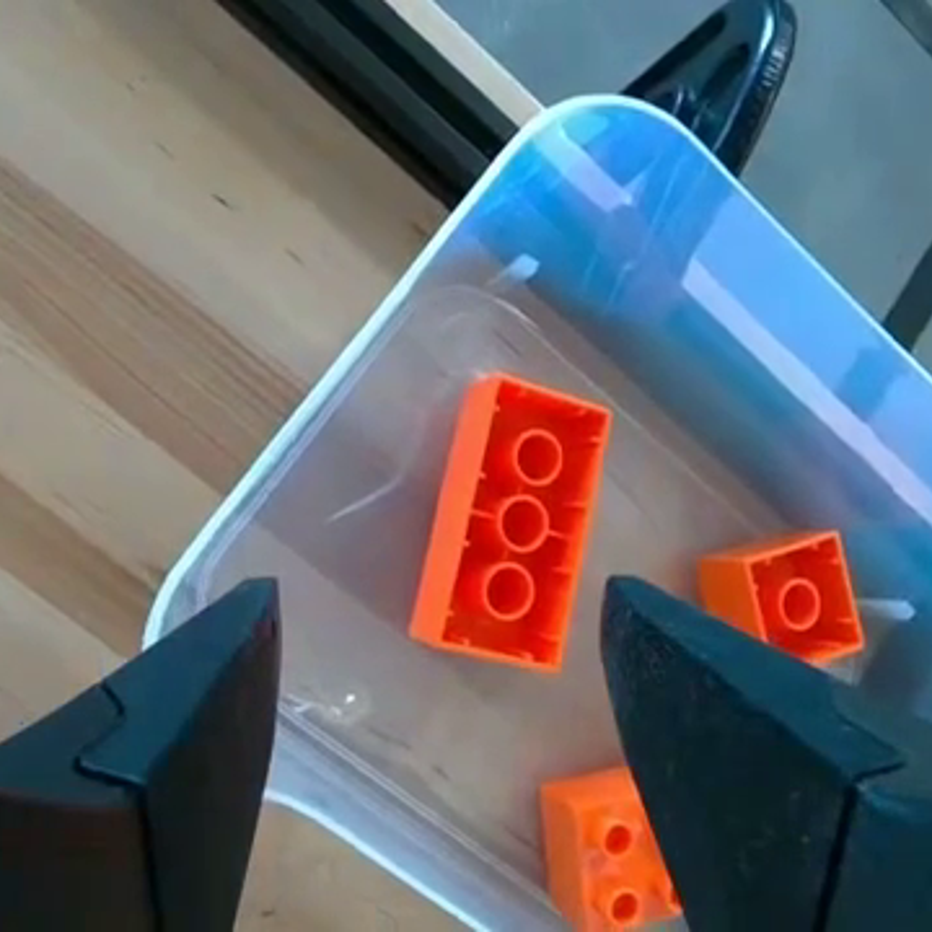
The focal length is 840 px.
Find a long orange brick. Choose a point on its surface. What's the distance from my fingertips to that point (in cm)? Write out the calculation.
Where the fingertips would meet: pixel (451, 611), depth ≈ 10.9 cm
Long orange brick: pixel (511, 519), depth ≈ 20.3 cm
Forward = object depth − fingertip depth = 20.3 − 10.9 = 9.4 cm
Right of the fingertips ≈ 2.4 cm
Down from the fingertips ≈ -0.6 cm
Total distance = √(forward² + right² + down²) = √(9.4² + 2.4² + (-0.6)²) = 9.7 cm
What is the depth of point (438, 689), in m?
0.22
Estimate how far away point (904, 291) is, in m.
1.31
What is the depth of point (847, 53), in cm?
130.5
